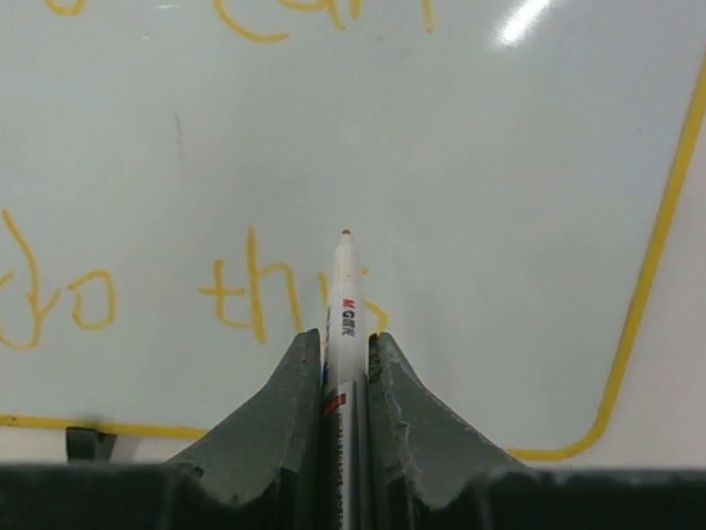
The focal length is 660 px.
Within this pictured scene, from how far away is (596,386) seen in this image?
30.7 centimetres

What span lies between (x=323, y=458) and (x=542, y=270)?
0.200m

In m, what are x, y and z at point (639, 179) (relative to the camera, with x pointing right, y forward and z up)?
(0.116, 0.267, 0.034)

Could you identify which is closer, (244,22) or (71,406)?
(244,22)

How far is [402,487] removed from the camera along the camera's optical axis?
2.72 inches

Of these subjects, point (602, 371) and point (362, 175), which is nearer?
point (362, 175)

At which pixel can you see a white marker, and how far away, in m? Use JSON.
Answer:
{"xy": [343, 296], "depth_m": 0.162}

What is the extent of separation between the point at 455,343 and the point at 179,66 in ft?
0.536

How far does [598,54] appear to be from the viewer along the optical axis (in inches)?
9.66

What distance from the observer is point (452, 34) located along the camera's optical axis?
24.2 centimetres

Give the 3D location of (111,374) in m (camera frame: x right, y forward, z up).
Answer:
(-0.111, 0.303, -0.050)

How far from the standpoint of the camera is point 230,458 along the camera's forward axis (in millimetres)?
79

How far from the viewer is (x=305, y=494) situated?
83mm

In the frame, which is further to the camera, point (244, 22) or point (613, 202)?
point (613, 202)

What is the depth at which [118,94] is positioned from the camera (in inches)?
9.86

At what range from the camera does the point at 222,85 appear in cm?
24.9

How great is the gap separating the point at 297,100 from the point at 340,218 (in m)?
0.050

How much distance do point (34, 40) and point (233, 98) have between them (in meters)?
0.075
